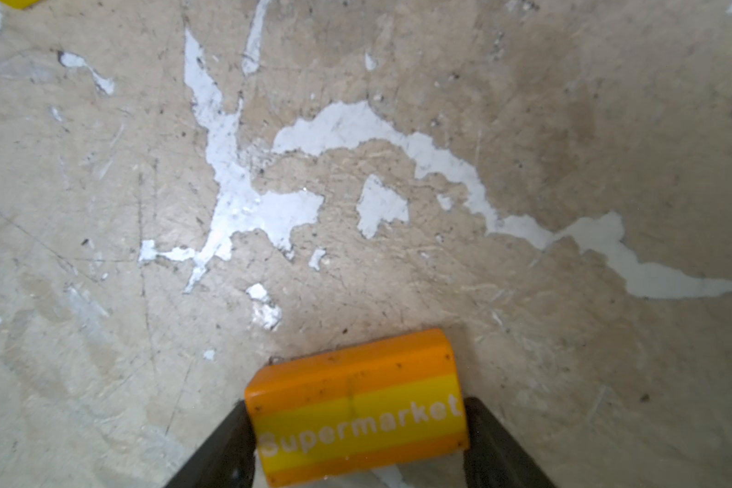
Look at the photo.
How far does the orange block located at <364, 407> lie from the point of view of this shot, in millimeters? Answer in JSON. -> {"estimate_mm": 83}
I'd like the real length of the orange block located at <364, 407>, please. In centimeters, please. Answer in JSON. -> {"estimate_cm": 5.7}
